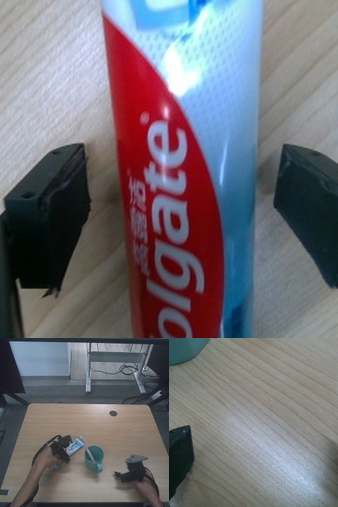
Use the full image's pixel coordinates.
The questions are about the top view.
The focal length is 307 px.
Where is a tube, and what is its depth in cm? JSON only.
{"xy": [182, 169], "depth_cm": 6.7}
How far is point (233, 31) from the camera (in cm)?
6.5
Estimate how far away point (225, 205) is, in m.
0.070
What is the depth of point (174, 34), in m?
0.061
